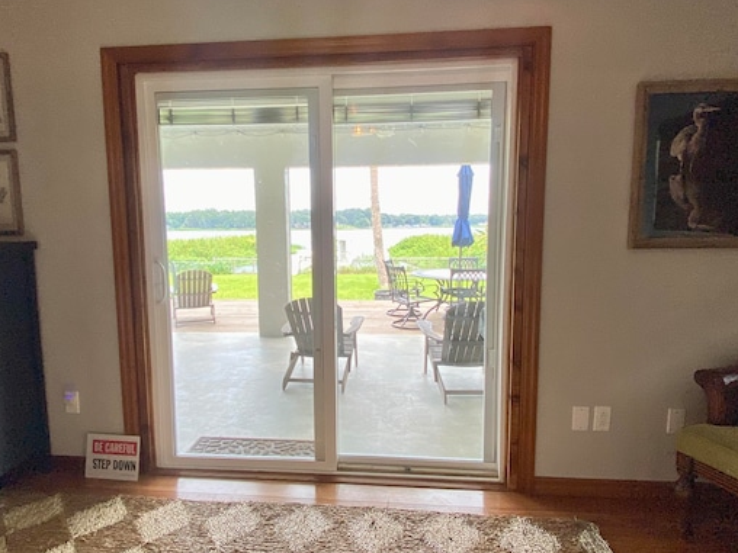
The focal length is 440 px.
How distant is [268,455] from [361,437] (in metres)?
0.50

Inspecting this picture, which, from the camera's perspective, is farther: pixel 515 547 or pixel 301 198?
pixel 301 198

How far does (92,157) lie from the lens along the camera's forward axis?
208cm

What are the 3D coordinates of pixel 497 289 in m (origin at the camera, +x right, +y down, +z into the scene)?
(0.63, 0.06, 2.21)

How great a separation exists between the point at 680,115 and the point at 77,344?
2993 millimetres

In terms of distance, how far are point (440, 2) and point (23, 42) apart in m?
1.95

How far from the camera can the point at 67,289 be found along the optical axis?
2.16 m

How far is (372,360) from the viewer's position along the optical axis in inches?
95.4

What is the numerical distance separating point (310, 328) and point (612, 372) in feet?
4.74

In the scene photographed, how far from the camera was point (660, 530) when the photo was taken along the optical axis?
6.26ft

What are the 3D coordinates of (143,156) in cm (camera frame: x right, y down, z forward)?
(-111, -59, 212)

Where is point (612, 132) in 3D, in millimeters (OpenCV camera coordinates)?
(1046, -622, 1961)

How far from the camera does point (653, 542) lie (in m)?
1.84

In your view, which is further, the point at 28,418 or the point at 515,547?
the point at 28,418

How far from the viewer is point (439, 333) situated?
7.81 feet

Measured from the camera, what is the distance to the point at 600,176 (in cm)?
199

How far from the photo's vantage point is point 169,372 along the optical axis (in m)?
2.29

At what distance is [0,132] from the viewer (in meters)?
2.07

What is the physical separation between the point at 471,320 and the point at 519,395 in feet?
1.41

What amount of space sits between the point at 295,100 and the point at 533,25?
1.10 metres

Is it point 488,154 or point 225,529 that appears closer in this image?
point 225,529
